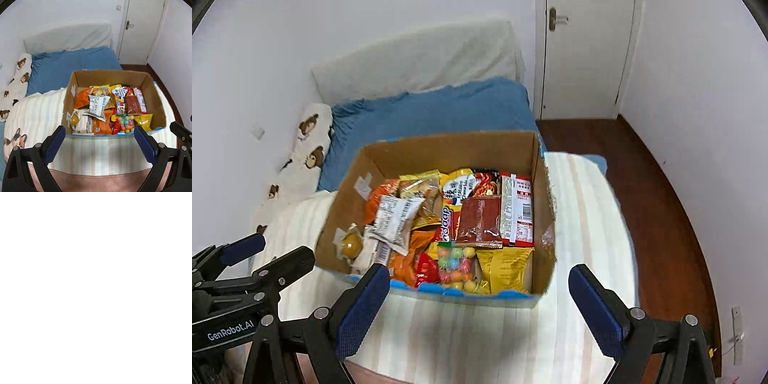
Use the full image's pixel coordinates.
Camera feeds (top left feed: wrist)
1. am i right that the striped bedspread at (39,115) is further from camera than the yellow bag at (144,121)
Yes
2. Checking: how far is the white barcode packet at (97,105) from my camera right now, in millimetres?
Seen from the camera, the white barcode packet at (97,105) lies at a depth of 327 millimetres.
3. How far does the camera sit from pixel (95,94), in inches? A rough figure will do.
The range from the camera to pixel (95,94) is 15 inches.
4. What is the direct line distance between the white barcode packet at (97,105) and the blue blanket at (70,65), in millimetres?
The blue blanket at (70,65) lies at a distance from the white barcode packet at (97,105) of about 955 millimetres.
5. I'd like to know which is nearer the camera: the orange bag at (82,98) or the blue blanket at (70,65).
Between the orange bag at (82,98) and the blue blanket at (70,65), the one closer to the camera is the orange bag.
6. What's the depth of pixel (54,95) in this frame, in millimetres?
The distance between the lens and pixel (54,95) is 417 millimetres.
